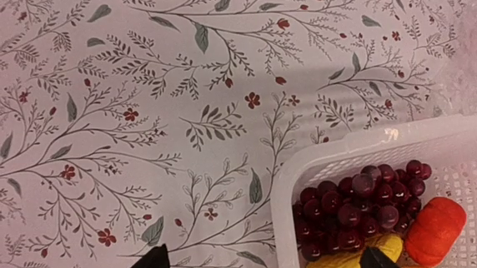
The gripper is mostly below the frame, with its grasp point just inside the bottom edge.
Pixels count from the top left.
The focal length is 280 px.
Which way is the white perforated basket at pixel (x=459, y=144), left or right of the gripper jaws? Going by the photo, right.
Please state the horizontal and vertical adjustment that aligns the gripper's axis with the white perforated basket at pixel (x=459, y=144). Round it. Move the gripper 20 cm right and 4 cm down.
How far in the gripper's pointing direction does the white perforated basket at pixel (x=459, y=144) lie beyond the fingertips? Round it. Something like 15 cm.
